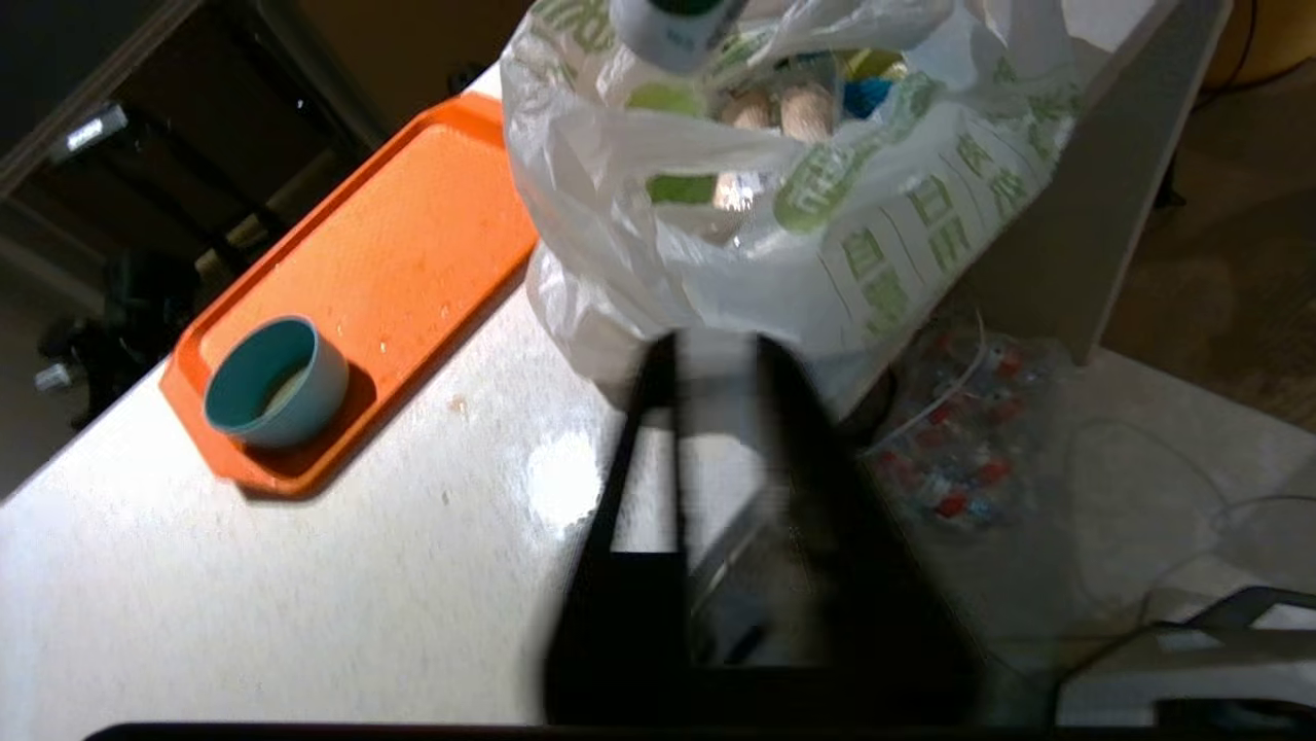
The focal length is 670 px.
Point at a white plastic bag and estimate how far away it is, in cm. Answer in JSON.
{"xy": [856, 243], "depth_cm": 36.2}
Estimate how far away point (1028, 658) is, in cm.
106.9
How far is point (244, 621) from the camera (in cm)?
53.9
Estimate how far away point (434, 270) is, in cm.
67.0
